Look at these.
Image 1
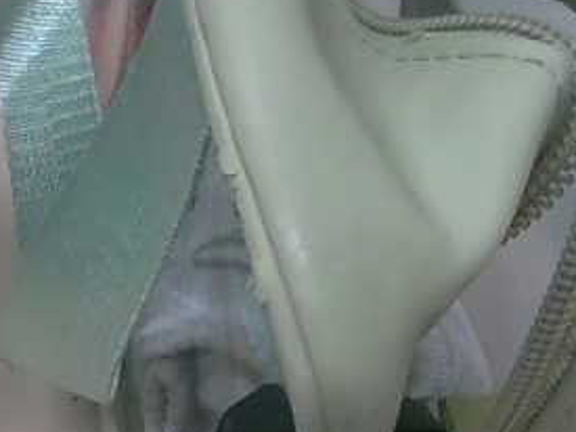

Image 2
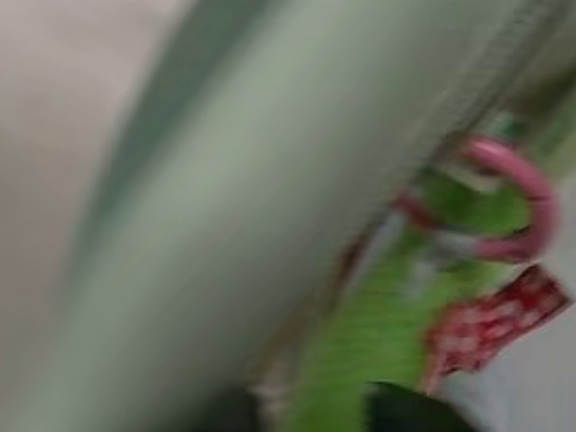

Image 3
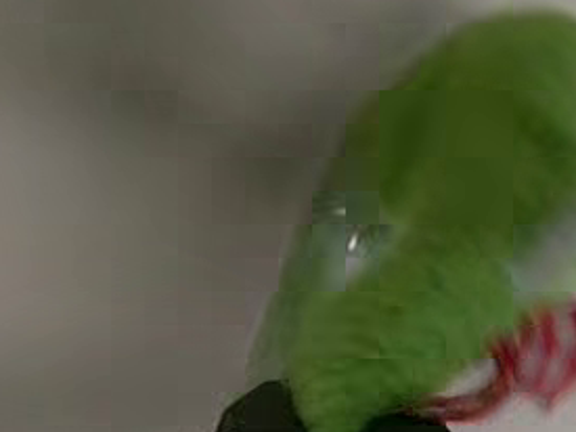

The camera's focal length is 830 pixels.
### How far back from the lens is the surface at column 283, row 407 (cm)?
7.9

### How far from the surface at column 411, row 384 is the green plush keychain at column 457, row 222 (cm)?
2.0

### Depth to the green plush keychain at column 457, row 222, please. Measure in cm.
9.2

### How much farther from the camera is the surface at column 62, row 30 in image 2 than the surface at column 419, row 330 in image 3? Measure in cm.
15.8

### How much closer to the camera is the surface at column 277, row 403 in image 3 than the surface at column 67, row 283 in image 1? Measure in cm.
5.6

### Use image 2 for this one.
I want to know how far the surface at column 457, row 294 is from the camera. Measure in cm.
10.2

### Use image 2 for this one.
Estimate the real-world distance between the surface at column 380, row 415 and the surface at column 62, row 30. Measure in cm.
19.1

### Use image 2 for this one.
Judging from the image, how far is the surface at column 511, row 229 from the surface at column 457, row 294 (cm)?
1.0

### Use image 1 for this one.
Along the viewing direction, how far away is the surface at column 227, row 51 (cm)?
7.9

